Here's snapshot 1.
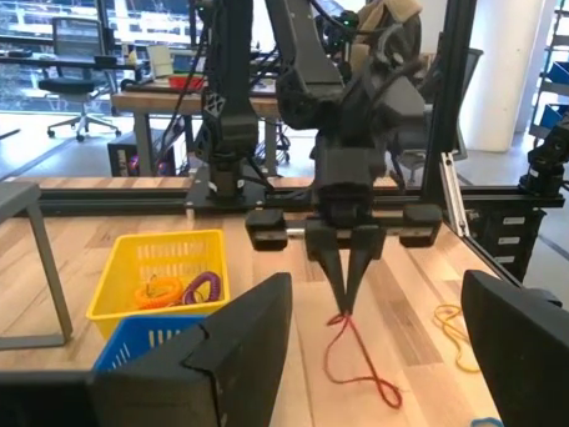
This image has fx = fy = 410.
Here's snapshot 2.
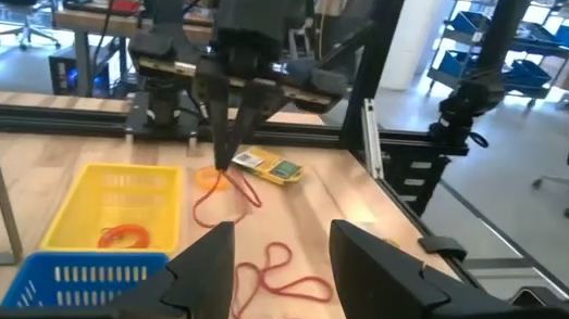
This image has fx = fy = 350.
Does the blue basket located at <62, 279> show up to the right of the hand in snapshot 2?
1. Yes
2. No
2
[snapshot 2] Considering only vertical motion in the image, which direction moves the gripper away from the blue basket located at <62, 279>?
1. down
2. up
2
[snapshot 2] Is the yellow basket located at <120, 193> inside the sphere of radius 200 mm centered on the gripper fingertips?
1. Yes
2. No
2
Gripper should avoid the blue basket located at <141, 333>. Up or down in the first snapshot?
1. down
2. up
2
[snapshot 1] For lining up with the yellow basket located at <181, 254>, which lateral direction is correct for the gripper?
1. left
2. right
1
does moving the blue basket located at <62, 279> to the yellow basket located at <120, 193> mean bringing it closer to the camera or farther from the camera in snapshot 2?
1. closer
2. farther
2
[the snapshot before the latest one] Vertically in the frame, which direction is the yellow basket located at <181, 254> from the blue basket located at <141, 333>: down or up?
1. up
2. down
1
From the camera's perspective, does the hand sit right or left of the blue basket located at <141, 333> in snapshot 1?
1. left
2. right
2
